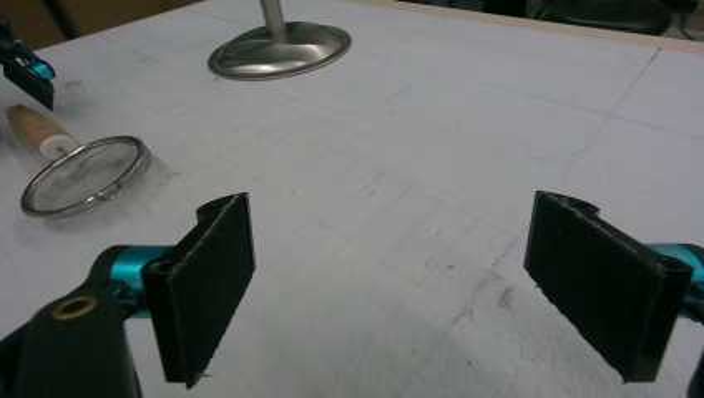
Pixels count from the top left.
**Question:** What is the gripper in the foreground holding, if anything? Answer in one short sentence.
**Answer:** The gripper is open and isn't holding anything.

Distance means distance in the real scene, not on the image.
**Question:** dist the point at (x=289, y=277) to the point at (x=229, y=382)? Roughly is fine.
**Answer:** about 5 cm

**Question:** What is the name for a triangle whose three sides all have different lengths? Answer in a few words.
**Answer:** A scalene triangle

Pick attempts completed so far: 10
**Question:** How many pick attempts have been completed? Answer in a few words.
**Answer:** 10 pick attempts

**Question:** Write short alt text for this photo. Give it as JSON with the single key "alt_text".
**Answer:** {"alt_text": "View past two black gripper fingers over a white work surface, with a wooden-handled mesh strainer on the left and a round metal base further back."}

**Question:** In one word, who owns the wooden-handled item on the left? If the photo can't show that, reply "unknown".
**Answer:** Unknown

